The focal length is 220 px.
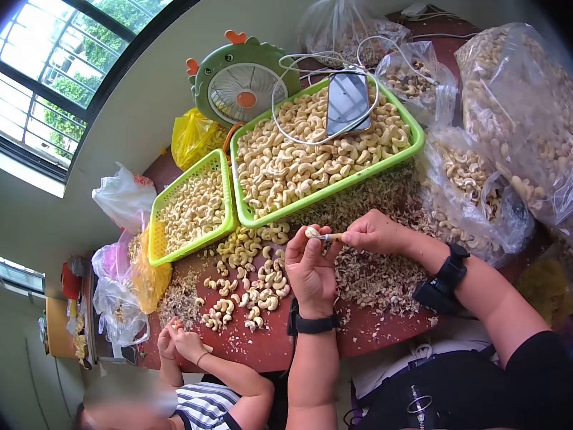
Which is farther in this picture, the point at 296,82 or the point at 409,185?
the point at 296,82

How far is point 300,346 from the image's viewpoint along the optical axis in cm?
29.7

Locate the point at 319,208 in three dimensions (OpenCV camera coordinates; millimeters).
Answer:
(62, -13, 418)

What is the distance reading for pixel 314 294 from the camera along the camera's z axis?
0.295 m

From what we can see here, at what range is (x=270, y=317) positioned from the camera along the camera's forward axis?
398mm

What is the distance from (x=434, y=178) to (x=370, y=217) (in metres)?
0.122

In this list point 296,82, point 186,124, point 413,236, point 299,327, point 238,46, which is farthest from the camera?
point 186,124

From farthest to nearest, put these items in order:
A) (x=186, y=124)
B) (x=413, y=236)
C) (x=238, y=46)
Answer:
(x=186, y=124) > (x=238, y=46) > (x=413, y=236)

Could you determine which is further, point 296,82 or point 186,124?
point 186,124

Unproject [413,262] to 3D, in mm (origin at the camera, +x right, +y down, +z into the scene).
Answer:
(204, 74, 304)

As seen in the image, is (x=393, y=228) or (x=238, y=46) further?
(x=238, y=46)

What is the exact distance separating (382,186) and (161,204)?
62.4 cm

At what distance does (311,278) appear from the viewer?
0.290 meters

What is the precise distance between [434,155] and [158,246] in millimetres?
702

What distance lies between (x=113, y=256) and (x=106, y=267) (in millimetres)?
98

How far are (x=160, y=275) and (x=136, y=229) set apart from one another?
0.966 feet

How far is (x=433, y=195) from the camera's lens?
0.286 m

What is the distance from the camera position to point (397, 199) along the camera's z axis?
12.90 inches

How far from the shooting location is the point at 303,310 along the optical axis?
301mm

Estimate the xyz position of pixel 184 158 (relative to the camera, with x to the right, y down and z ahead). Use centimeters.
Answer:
(-30.9, -17.5, 60.7)

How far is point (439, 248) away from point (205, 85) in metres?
0.548

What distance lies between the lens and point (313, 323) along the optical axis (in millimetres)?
287

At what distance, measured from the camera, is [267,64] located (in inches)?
14.38
